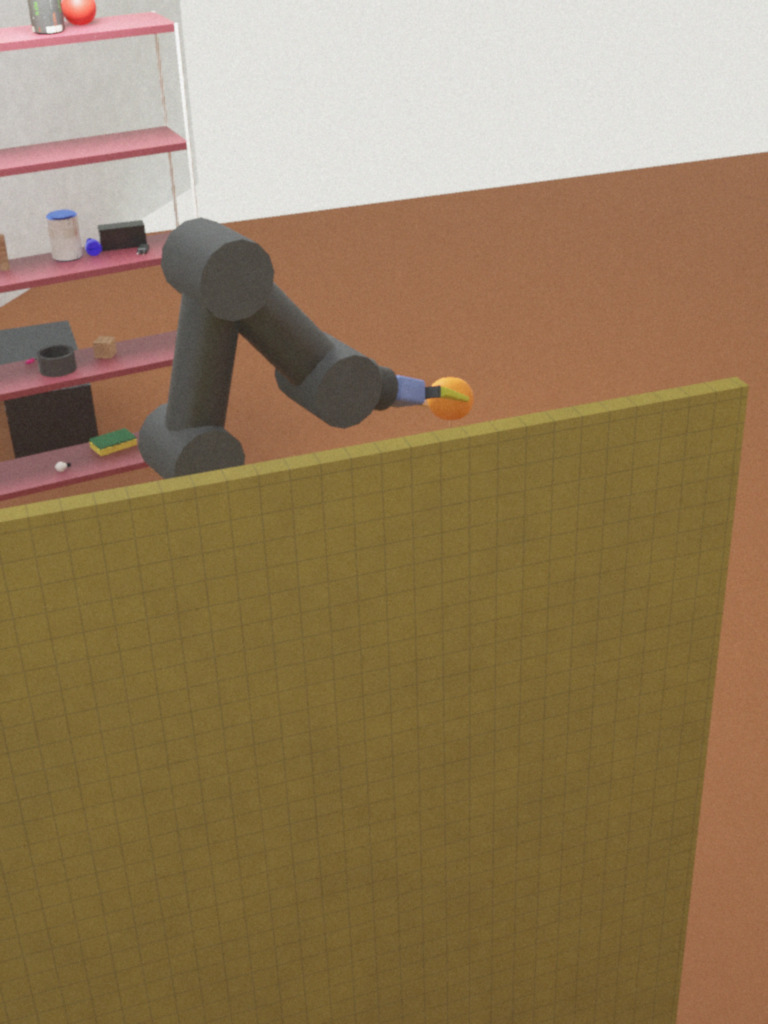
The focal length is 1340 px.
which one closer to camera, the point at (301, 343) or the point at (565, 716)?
The point at (565, 716)

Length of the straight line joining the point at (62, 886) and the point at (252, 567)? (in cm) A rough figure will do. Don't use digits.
Thirty-four centimetres

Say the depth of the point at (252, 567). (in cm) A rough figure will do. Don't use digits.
One hundred seven centimetres

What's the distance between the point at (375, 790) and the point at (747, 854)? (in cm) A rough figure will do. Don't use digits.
One hundred sixty centimetres

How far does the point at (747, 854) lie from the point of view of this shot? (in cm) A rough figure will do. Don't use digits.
Two hundred sixty centimetres

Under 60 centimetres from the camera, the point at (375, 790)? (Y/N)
N

